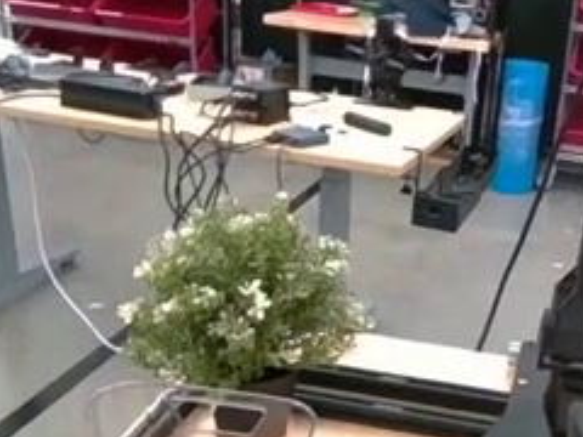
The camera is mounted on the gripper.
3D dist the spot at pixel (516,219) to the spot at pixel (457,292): 100.9 cm.
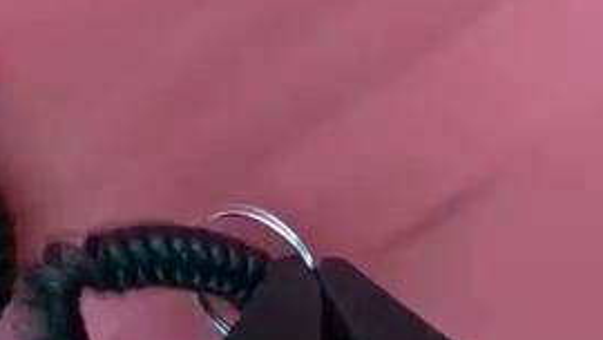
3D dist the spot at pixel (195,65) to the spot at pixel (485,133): 4.5 cm.
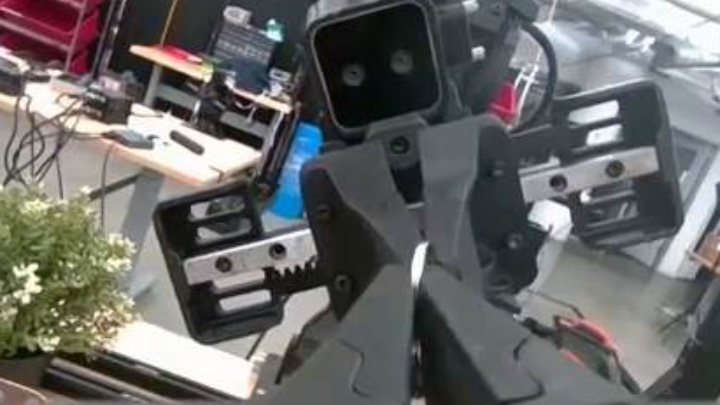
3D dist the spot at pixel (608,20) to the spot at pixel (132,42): 395.1 cm.
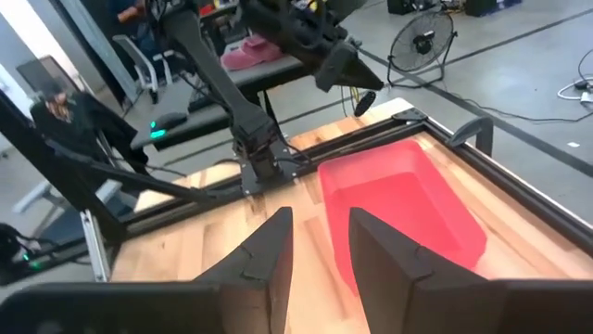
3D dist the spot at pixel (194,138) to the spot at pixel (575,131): 208.2 cm.
